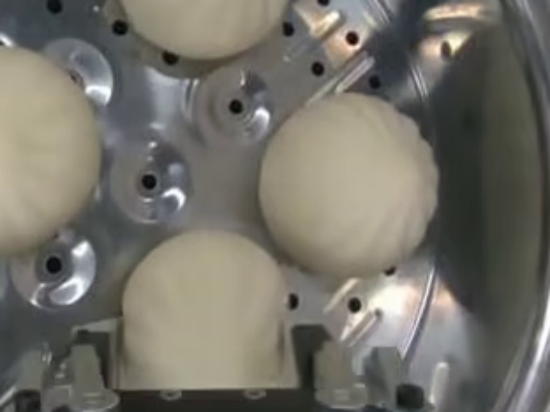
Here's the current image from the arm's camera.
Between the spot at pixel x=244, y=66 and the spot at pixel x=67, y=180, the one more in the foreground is the spot at pixel x=67, y=180.
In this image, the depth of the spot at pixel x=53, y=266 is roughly 22.1 centimetres.
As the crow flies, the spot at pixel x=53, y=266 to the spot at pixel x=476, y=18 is 19.9 centimetres.
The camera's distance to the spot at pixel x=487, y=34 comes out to 25.2 centimetres.
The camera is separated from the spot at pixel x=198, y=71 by 24.6 centimetres.
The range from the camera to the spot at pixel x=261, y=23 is 22.4 centimetres.
